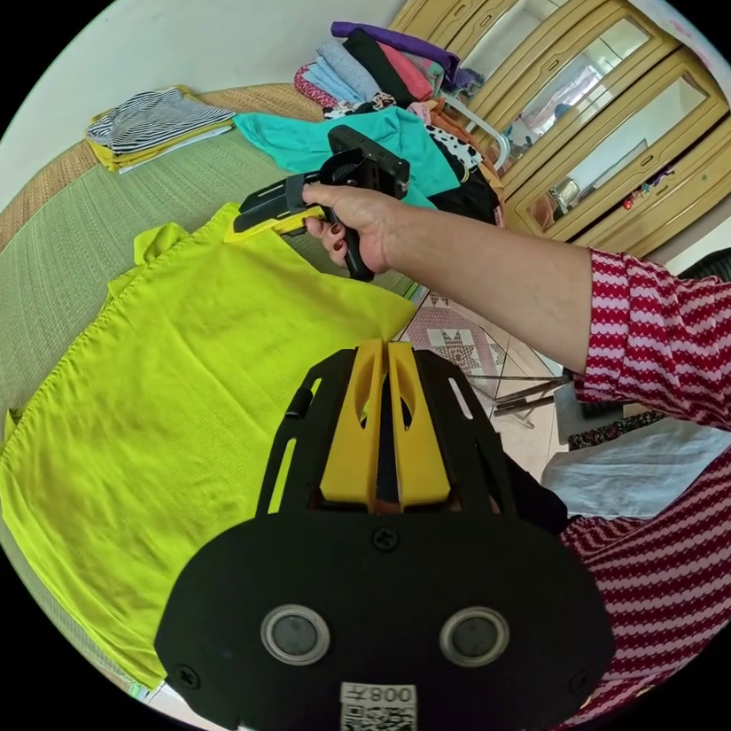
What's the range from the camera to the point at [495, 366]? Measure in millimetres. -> 1268
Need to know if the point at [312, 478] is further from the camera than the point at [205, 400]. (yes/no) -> no
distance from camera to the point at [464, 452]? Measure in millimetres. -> 71
